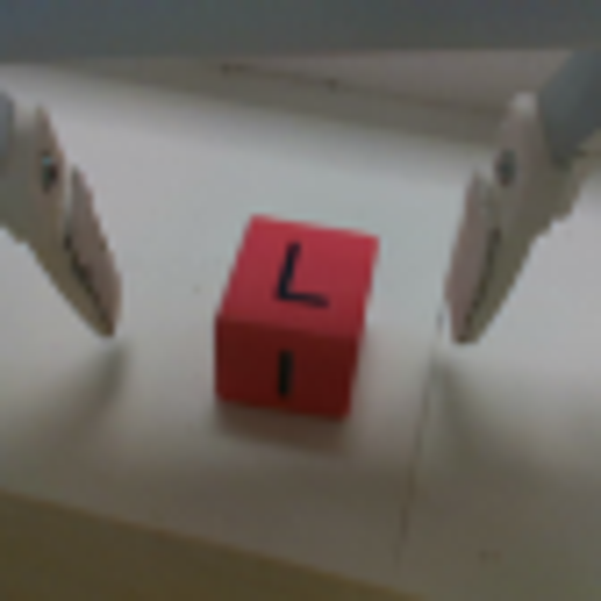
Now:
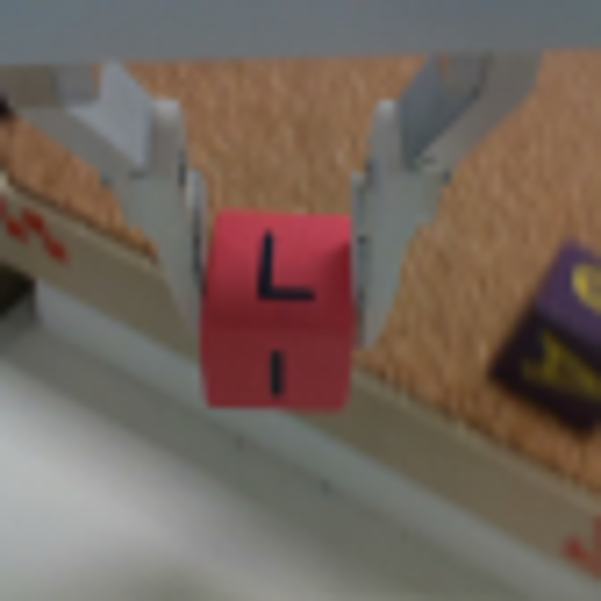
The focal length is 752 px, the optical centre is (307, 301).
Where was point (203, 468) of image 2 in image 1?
[200, 91]
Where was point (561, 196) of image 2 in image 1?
out of view
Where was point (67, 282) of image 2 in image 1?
out of view
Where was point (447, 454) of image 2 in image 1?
out of view
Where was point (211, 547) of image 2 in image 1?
[228, 145]
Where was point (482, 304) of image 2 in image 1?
out of view
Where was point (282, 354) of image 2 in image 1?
moved
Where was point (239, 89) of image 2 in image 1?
out of view
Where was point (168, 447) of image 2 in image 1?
[157, 82]
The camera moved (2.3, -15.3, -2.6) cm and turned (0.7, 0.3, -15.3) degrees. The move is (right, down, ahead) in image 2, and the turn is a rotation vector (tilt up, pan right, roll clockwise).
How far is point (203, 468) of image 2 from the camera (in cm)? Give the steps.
In image 1: (200, 91)
Lens distortion: small
Corrected for the turn = (200, 91) rotated by (-0.7, -0.3, 15.3) degrees = (254, 79)
Shift in y = 79 - 468 = -389 px
Pixels from centre = 79 - 301 = -222 px
Depth = (focal length * move down - pixels from centre * move ahead) / shift = (752 * (-15.3) - (-222) * (-2.6)) / (-389) = (-11505.6 - 577.2) / (-389) = -12082.8 / (-389) = 31.1 cm
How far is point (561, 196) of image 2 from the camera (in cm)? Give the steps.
In image 1: out of view, so can't triangulate
Estimated depth ~ 29.5 cm
